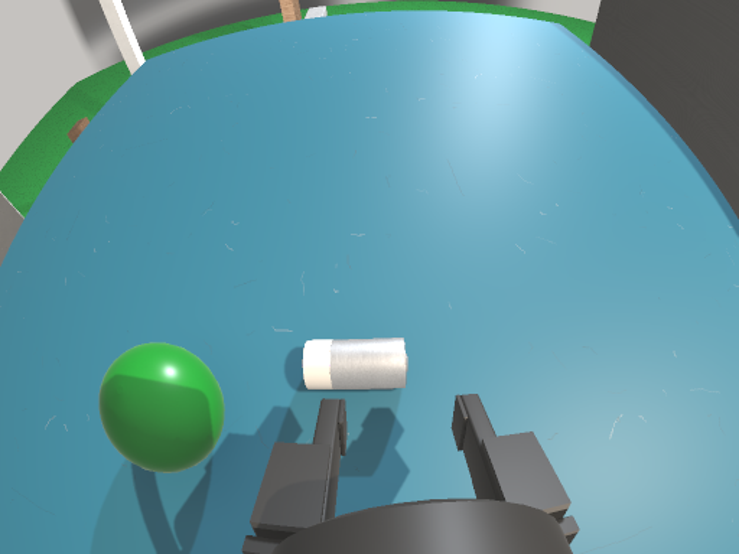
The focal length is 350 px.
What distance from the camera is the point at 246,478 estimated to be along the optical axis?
157 millimetres

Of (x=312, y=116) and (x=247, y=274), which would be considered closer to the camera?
(x=247, y=274)

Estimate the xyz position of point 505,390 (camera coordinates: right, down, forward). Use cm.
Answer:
(7.4, 6.2, 17.4)

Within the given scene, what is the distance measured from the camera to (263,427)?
0.564 ft

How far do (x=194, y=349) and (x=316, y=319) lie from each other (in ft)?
0.269

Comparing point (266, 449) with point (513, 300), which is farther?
point (513, 300)

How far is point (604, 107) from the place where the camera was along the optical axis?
0.324m

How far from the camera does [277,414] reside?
17.5 cm

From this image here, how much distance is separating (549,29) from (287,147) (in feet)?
1.854

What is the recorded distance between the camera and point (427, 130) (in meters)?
0.296

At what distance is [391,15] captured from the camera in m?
0.505

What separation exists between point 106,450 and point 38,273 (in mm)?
223

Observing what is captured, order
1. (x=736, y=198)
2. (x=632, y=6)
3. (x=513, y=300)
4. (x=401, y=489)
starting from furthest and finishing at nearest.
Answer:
(x=632, y=6), (x=736, y=198), (x=513, y=300), (x=401, y=489)

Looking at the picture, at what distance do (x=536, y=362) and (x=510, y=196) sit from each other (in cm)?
12.9

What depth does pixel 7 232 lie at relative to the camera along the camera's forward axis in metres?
0.989

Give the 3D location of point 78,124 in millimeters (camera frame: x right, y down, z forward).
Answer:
(-1748, -915, 1449)

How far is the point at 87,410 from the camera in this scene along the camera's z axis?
0.175 metres
